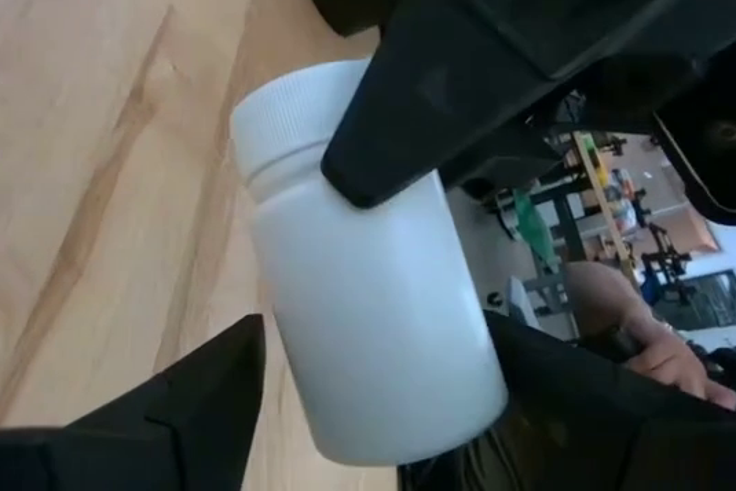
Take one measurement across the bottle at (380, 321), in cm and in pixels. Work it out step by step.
Actual size ≈ 7.2 cm
Endpoints: (300, 70), (424, 457)
Size in pixels = √((424 − 300)² + (457 − 70)²) = 406 px
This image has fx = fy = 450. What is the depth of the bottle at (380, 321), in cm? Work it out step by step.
Distance = focal length × actual size / size in pixels = 450 × 7.2 / 406 = 8.0 cm
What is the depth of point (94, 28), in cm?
20.0
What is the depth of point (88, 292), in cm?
16.2
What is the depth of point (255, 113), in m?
0.083
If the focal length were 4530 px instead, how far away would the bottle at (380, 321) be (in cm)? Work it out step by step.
Distance = focal length × actual size / size in pixels = 4530 × 7.2 / 406 = 80.3 cm
